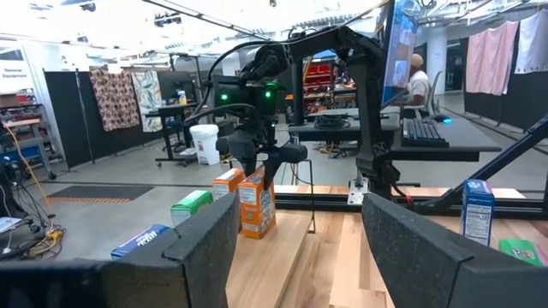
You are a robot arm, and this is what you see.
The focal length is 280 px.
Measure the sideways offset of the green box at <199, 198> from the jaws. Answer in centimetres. Taken left-right from the claw, the green box at <199, 198> is located 14.9 centimetres left.
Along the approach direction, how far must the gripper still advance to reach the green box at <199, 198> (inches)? The forward distance from the fingertips along the tool axis to the green box at <199, 198> is 13.5 inches.
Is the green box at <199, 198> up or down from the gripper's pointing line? To aim directly at the green box at <199, 198>, the end effector must shift, in its own frame, down.
